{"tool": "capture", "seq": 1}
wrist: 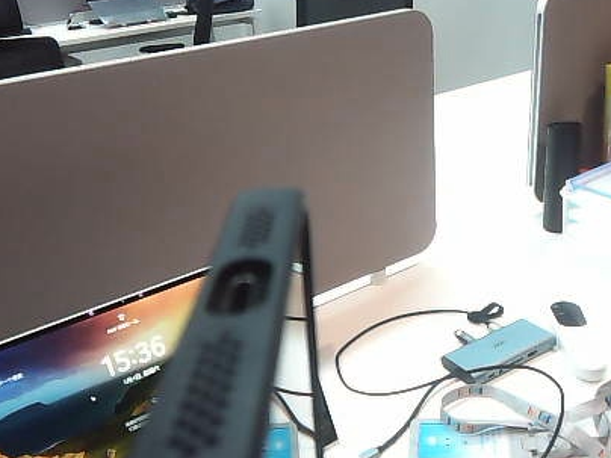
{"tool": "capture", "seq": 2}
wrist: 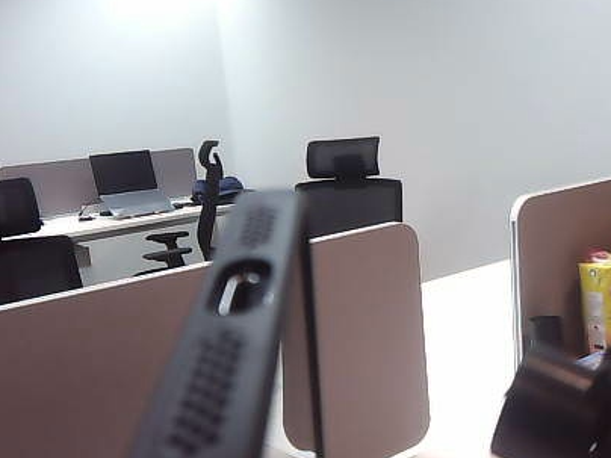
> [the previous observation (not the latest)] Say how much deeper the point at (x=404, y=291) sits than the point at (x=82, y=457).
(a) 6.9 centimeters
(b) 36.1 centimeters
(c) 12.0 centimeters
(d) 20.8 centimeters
b
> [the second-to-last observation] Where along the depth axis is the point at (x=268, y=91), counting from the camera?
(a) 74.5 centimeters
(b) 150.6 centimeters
a
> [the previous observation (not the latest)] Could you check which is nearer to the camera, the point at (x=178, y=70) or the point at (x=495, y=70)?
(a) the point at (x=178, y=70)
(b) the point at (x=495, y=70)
a
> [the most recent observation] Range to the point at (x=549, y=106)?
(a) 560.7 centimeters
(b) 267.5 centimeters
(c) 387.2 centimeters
b
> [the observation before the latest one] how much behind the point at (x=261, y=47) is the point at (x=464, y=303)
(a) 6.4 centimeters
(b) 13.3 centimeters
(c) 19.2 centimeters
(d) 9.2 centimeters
b
